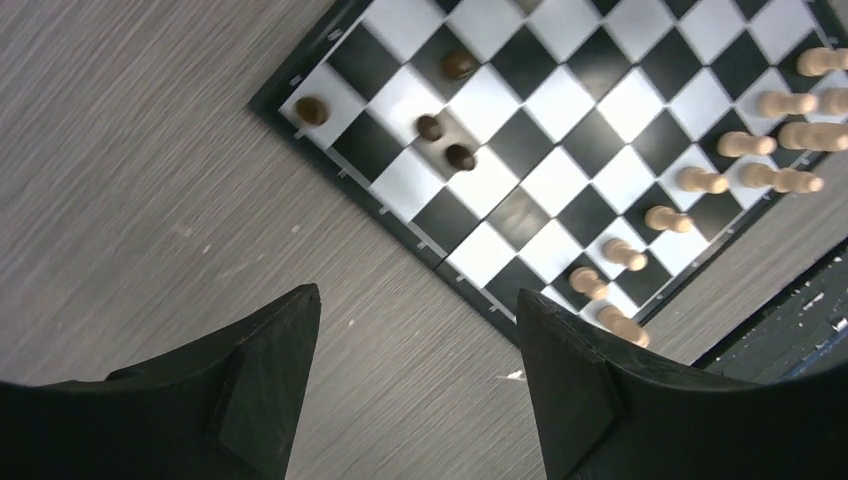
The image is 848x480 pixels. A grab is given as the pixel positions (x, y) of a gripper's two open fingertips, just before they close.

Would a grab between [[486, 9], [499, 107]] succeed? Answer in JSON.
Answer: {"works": false, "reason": "misses"}

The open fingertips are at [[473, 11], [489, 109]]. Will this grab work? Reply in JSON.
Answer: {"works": false, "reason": "slips"}

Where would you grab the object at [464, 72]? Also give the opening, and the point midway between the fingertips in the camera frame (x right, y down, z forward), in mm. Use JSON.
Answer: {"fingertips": [[442, 34], [472, 97]], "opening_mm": 37, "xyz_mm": [19, -95, 235]}

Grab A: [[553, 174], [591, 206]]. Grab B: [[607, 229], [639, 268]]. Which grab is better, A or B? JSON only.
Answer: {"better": "B", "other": "misses"}

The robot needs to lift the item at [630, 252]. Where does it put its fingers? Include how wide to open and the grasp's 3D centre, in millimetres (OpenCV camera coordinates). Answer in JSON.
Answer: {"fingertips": [[599, 247], [642, 245]], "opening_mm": 29, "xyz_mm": [126, 4, 274]}

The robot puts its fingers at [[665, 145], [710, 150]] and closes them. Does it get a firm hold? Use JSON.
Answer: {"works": false, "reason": "misses"}

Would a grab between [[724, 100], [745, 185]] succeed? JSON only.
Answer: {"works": false, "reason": "blocked"}

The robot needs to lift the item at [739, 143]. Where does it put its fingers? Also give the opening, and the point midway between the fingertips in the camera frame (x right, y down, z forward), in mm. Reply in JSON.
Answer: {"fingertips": [[727, 172], [742, 115]], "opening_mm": 35, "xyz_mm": [192, -59, 264]}

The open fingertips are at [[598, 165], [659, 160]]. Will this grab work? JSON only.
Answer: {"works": false, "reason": "misses"}

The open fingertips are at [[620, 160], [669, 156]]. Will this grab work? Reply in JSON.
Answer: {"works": false, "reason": "misses"}

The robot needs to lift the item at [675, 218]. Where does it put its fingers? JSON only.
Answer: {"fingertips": [[631, 219], [689, 212]]}

